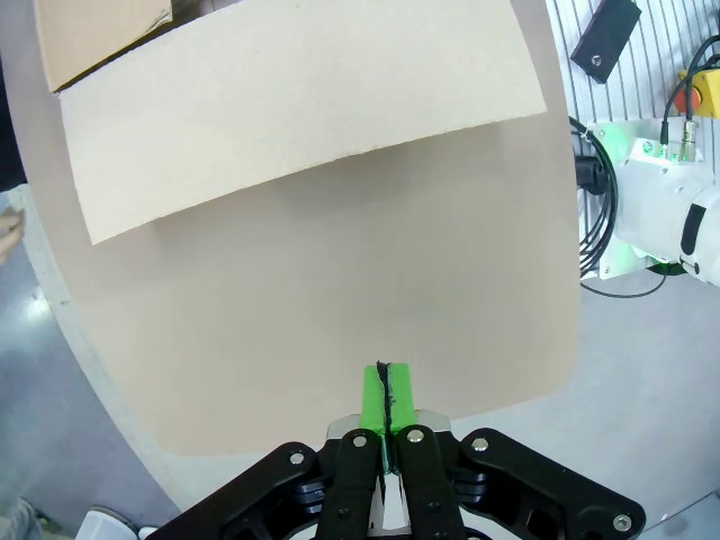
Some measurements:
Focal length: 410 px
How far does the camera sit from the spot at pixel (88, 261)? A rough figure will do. About 40 centimeters.
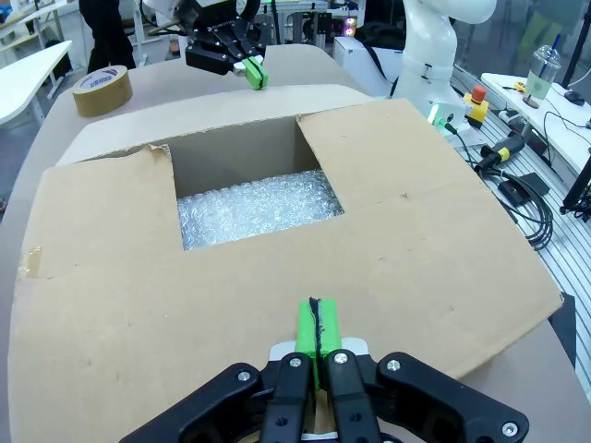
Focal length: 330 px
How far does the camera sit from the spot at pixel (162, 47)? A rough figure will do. About 294 centimeters.
